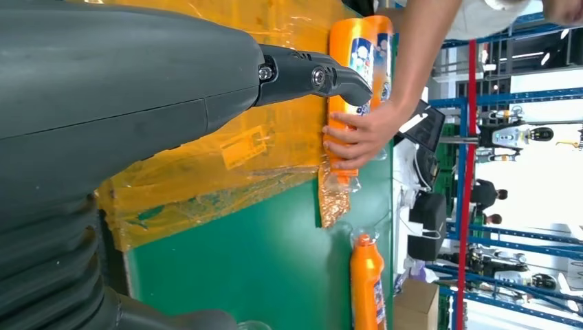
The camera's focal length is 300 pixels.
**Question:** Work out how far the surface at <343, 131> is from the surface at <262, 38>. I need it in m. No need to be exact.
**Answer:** 0.19

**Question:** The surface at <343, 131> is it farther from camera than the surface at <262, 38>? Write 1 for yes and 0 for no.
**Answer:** 1

